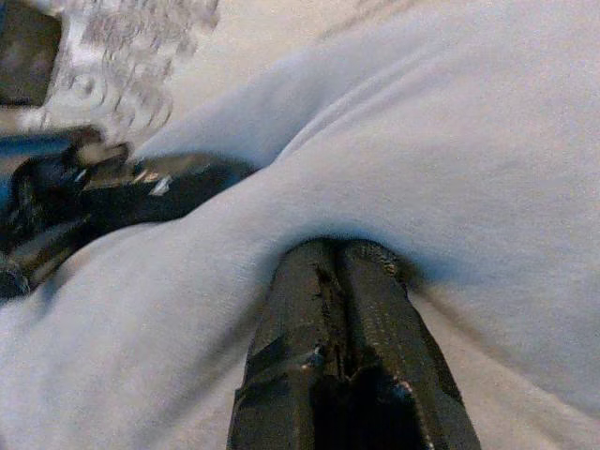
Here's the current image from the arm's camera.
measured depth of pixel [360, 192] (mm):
82
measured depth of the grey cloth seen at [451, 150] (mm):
81
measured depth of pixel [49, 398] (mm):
98
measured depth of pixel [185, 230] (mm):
101
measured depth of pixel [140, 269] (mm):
104
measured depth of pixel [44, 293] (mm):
126
